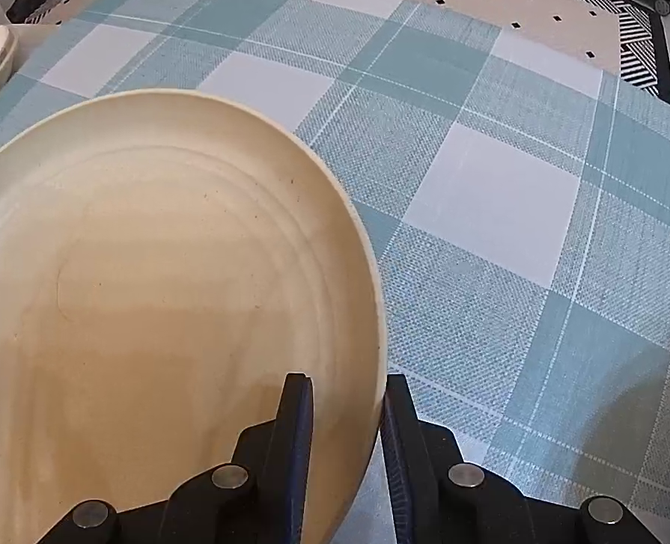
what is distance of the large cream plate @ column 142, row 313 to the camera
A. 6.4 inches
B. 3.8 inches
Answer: A
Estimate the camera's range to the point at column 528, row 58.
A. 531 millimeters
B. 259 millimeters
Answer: B
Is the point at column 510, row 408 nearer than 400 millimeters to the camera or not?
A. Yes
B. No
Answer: A
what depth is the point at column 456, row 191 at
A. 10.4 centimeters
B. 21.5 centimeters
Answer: B
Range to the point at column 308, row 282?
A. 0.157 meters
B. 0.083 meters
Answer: A
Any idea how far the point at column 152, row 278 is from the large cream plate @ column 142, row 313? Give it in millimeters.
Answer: 14 millimeters
